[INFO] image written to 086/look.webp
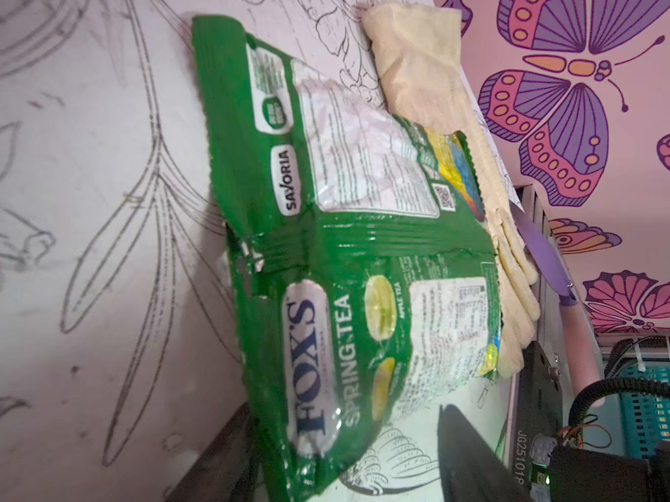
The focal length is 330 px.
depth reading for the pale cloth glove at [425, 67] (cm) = 22
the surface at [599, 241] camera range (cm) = 41
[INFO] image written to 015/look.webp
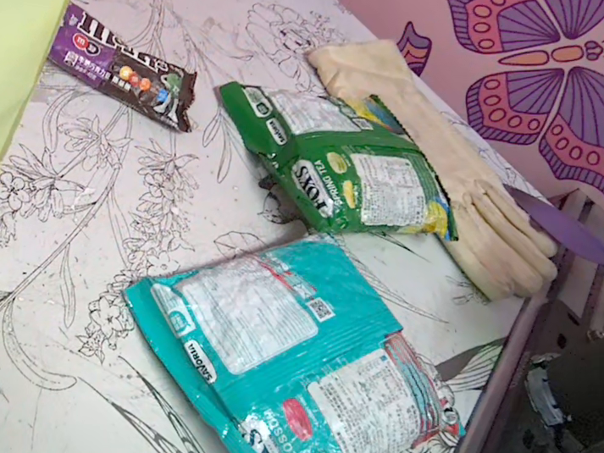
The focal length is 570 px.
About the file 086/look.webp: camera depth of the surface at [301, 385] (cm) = 9
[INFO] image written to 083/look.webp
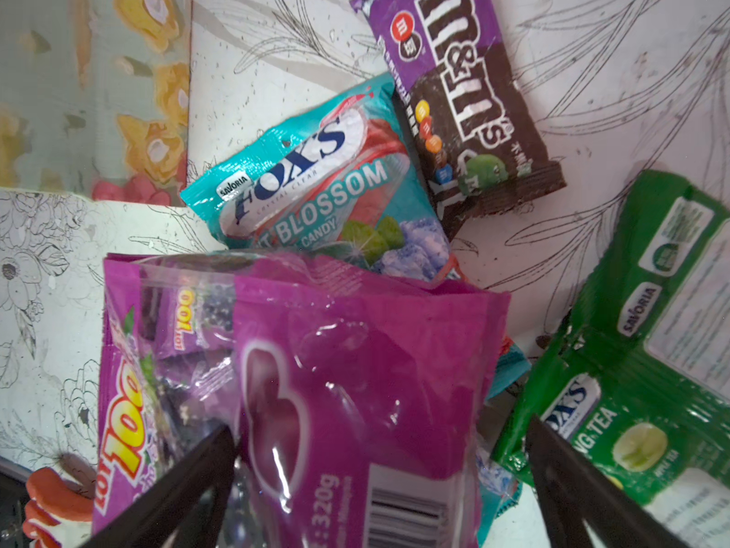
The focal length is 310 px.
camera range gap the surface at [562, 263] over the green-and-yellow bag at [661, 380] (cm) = 4
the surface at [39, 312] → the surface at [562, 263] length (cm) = 43
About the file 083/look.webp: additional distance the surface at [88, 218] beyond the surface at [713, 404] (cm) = 17
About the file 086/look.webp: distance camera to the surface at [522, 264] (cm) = 28
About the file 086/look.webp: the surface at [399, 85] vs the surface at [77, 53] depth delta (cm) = 10
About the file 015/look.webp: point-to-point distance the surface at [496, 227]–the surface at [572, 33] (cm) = 23
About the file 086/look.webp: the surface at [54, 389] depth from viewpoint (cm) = 7
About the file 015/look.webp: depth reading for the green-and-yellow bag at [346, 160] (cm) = 43
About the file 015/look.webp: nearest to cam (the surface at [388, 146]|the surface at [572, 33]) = surface at [388, 146]
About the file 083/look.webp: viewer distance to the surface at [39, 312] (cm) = 30
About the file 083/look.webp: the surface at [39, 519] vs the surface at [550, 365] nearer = surface at [550, 365]
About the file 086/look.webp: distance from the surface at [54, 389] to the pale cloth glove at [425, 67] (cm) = 24
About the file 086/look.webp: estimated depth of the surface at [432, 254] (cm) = 12
